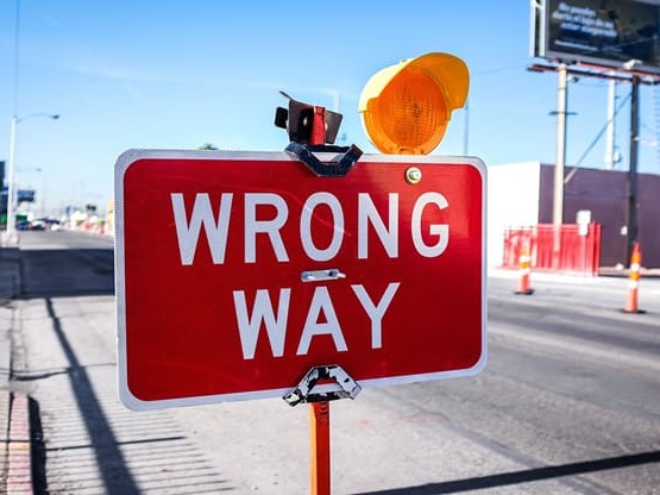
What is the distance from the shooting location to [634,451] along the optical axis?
5.11 meters

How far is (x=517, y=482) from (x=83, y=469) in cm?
291

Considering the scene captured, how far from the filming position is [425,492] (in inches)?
172

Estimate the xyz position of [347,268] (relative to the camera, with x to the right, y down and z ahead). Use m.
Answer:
(0.05, 0.06, 2.06)

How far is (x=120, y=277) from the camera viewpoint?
185cm

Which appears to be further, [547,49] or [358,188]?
[547,49]

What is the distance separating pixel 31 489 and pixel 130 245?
124 inches

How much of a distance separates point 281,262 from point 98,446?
12.9 feet

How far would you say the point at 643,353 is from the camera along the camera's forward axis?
29.6ft

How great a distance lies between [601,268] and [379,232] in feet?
108

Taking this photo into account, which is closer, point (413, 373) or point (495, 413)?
point (413, 373)

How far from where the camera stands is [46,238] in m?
63.0

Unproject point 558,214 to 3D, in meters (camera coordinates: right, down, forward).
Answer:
(9.08, -1.30, 27.81)

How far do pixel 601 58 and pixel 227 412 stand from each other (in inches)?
1127

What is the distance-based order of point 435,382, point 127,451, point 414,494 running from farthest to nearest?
point 435,382, point 127,451, point 414,494

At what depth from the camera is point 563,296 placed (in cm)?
1683

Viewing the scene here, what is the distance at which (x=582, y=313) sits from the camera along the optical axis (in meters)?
13.4

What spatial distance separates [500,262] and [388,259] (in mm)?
31485

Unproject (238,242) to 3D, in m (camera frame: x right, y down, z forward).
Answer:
(-0.25, -0.01, 1.95)

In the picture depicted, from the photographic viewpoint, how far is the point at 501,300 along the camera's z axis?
15615mm

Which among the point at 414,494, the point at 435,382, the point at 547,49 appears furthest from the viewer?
the point at 547,49

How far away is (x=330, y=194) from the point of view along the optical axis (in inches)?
79.9

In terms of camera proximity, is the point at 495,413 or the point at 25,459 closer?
the point at 25,459
